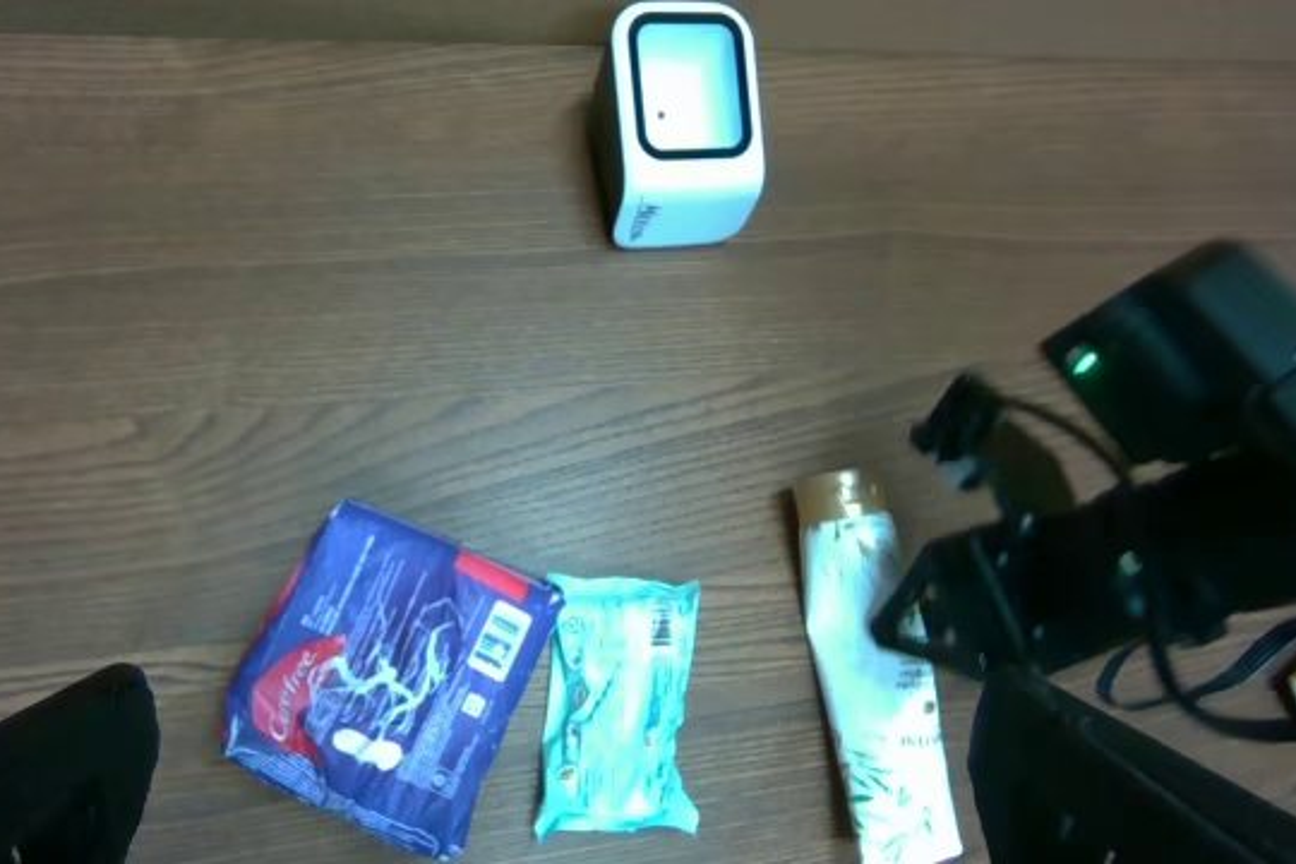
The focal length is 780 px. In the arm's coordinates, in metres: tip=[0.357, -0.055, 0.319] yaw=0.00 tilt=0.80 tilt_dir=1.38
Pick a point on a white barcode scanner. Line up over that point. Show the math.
White barcode scanner: at (678, 145)
Spot straight below the gripper: (432, 701)
Gap right in the image: about 0.122 m
Gap up in the image: about 0.305 m
Image right, in the arm's axes = (cos(yaw), sin(yaw)) = (cos(0.00), sin(0.00)) = (1.000, 0.000)
Image up, in the arm's axes = (-sin(yaw), cos(yaw)) = (0.000, 1.000)
Move = gap right * image right + gap up * image up = 0.122 * (1.000, 0.000) + 0.305 * (0.000, 1.000) = (0.122, 0.305) m
Goal = tip + move = (0.357, -0.055) + (0.122, 0.305) = (0.479, 0.250) m
Length of the move = sqrt(0.122^2 + 0.305^2) = 0.328 m
Lined up before the move (within 0.02 m)? 0.328 >= 0.02, so no
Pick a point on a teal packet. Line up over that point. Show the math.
Teal packet: at (625, 637)
Spot straight below the gripper: (432, 701)
Gap right in the image: about 0.098 m
Gap up in the image: about 0.032 m
Image right, in the arm's axes = (cos(yaw), sin(yaw)) = (cos(0.00), sin(0.00)) = (1.000, 0.000)
Image up, in the arm's axes = (-sin(yaw), cos(yaw)) = (0.000, 1.000)
Move = gap right * image right + gap up * image up = 0.098 * (1.000, 0.000) + 0.032 * (0.000, 1.000) = (0.098, 0.032) m
Goal = tip + move = (0.357, -0.055) + (0.098, 0.032) = (0.455, -0.023) m
Length of the move = sqrt(0.098^2 + 0.032^2) = 0.103 m
Lined up before the move (within 0.02 m)? 0.103 >= 0.02, so no
